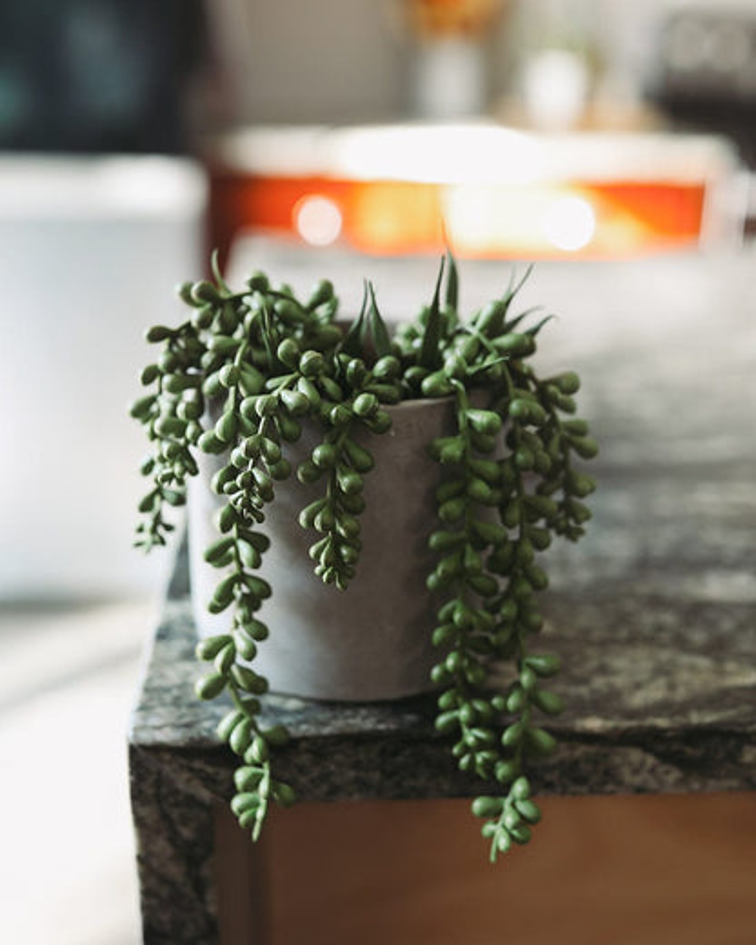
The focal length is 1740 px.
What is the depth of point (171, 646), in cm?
76.0
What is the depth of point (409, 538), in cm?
67.5
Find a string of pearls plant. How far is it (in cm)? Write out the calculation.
Pixel: (480, 502)
Endpoints: (213, 262), (535, 818)
Apparent size = √((535 - 213)² + (818 - 262)²) = 643 px
Actual size ≈ 24.6 cm
Distance = focal length · actual size / apparent size = 1740 · 24.6 / 643 = 66.6 cm
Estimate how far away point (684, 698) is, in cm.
71.9
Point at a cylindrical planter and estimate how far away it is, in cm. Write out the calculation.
Pixel: (375, 596)
Endpoints: (295, 691), (418, 400)
Apparent size = √((418 - 295)² + (691 - 400)²) = 316 px
Actual size ≈ 12.3 cm
Distance = focal length · actual size / apparent size = 1740 · 12.3 / 316 = 67.7 cm
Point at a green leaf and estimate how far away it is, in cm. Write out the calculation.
Pixel: (433, 329)
Endpoints: (429, 369), (442, 258)
Apparent size = √((442 - 429)² + (369 - 258)²) = 112 px
Actual size ≈ 4.4 cm
Distance = focal length · actual size / apparent size = 1740 · 4.4 / 112 = 68.4 cm
